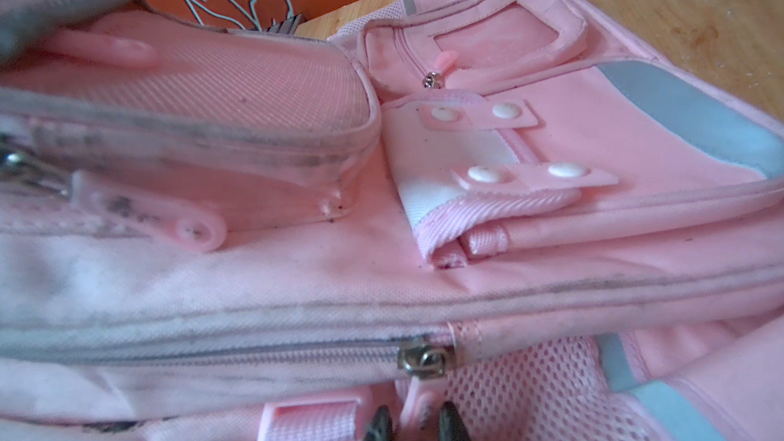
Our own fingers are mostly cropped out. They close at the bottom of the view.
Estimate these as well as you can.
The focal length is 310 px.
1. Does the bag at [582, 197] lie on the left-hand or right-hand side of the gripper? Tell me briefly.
The bag at [582, 197] lies to the gripper's right.
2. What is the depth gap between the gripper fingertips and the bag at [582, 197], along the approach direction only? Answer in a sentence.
The fingertips would draw even with the bag at [582, 197] after a forward move of 3.9 centimetres.
